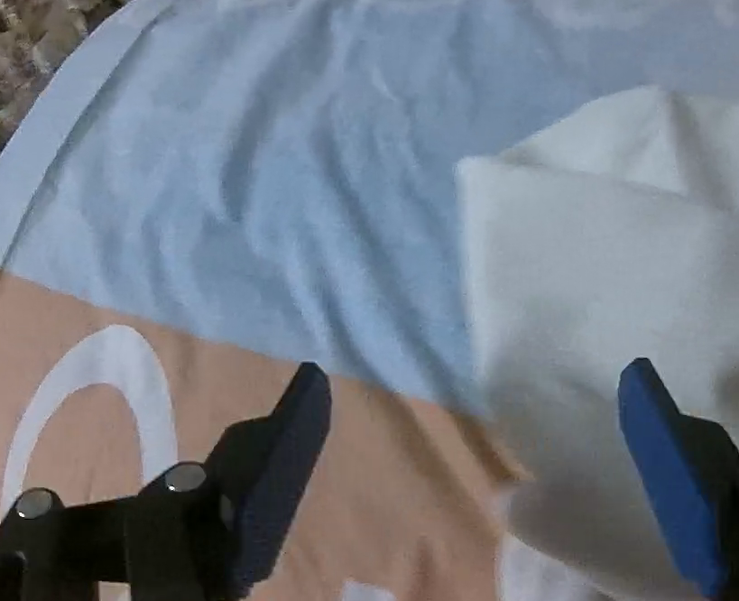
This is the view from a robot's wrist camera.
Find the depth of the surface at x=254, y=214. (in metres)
Around 0.226 metres.
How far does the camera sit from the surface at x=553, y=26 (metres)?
Around 0.230 metres.
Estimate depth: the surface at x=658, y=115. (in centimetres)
Around 17.3 centimetres.
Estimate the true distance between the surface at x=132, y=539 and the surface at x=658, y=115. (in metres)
Around 0.200 metres.
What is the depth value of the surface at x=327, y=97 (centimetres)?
Around 24.5 centimetres.
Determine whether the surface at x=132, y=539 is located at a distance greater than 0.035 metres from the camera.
Yes.
